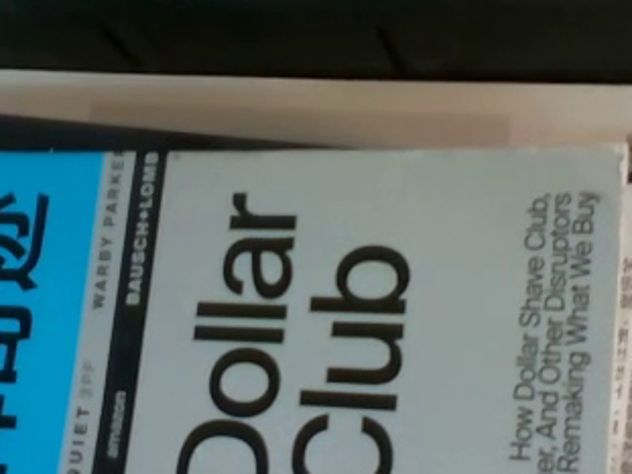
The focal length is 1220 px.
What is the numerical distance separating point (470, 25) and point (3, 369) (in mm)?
143

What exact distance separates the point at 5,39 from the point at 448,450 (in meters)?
0.190

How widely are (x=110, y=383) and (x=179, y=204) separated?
0.046 meters

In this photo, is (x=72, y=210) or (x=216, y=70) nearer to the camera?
(x=72, y=210)

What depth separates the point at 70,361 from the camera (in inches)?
11.24

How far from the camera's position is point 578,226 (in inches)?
10.36

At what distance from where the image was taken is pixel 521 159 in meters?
0.271

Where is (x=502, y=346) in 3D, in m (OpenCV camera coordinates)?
(0.040, 0.023, 0.260)

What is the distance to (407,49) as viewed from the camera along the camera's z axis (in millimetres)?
329

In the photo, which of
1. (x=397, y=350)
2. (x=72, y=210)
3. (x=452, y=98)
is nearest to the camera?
(x=397, y=350)

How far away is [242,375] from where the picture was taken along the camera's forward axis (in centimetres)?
27.5

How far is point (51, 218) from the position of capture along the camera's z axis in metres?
0.299

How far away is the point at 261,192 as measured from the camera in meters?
0.287

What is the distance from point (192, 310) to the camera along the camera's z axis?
0.927ft

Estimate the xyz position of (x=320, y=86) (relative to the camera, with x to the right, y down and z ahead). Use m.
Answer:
(0.001, -0.042, 0.347)

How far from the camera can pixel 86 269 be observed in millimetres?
292

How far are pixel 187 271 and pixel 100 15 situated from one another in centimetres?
9.1

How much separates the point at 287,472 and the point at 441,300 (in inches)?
2.00

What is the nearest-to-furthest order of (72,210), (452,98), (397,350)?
(397,350), (72,210), (452,98)

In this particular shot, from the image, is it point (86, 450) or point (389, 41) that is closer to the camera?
point (86, 450)

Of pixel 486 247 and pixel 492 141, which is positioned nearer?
pixel 486 247

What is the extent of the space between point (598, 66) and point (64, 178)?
0.457 ft

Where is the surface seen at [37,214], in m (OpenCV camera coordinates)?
(-0.069, -0.006, 0.300)
